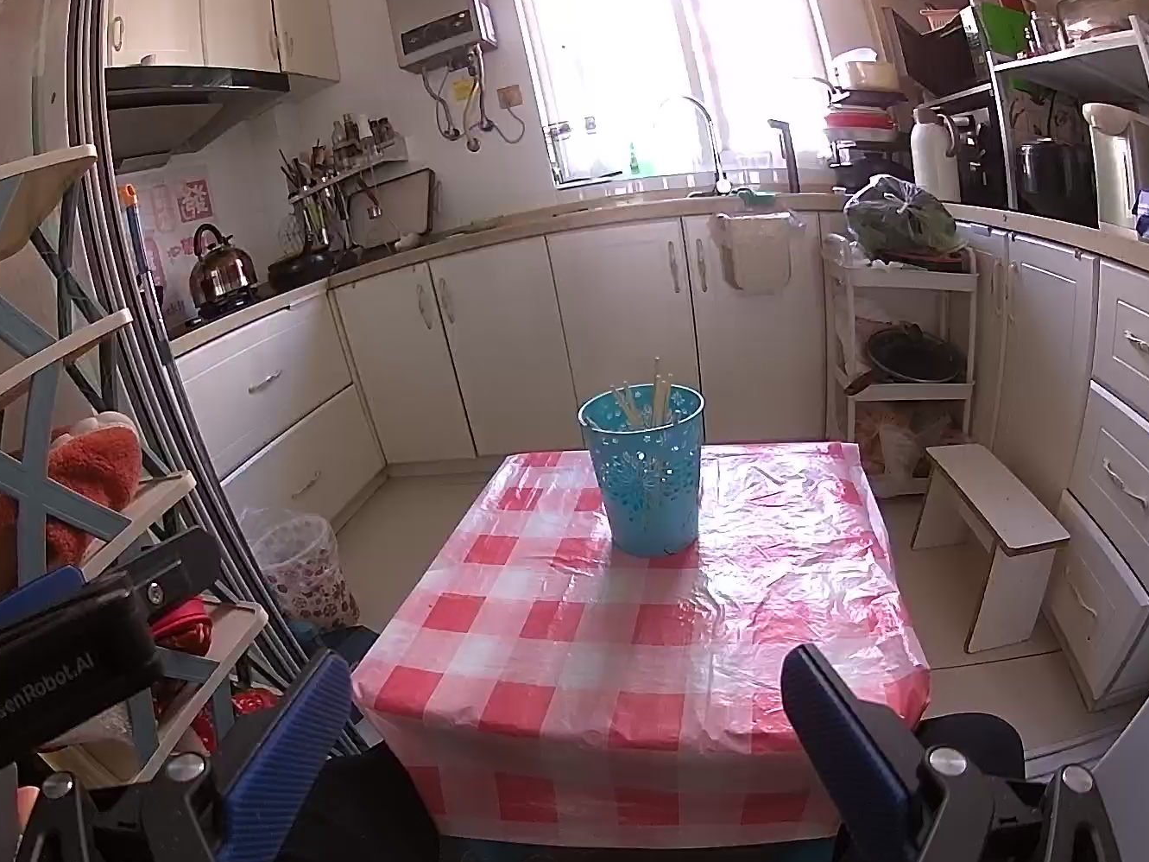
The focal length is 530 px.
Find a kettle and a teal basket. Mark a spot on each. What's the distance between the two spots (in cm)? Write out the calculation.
Kettle: at (224, 268), depth ≈ 130.0 cm
Teal basket: at (646, 471), depth ≈ 51.2 cm
Offset in the image plane ≈ 136.8 cm
Depth offset = 130.0 − 51.2 = 78.8 cm
Straight-line distance = √(offset in the image plane² + depth offset²) = √(136.8² + 78.8²) = 157.9 cm
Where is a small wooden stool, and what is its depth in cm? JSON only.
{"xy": [972, 491], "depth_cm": 80.2}
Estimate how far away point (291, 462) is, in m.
1.379
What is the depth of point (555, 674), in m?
0.453
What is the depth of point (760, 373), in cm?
139.3
